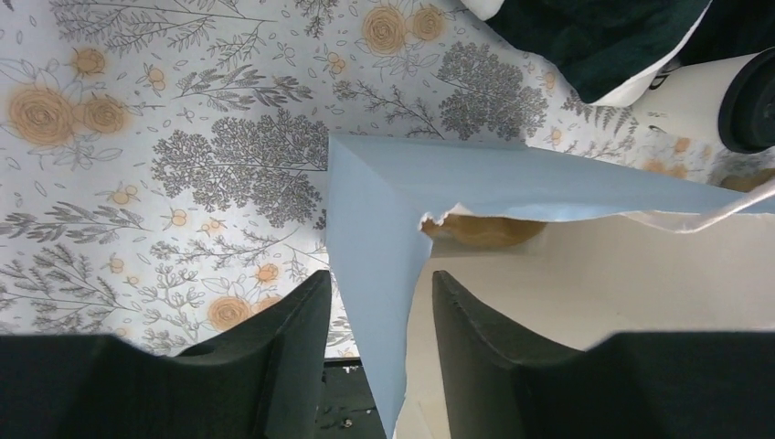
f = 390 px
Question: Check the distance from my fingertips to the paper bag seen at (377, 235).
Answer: approximately 3.0 centimeters

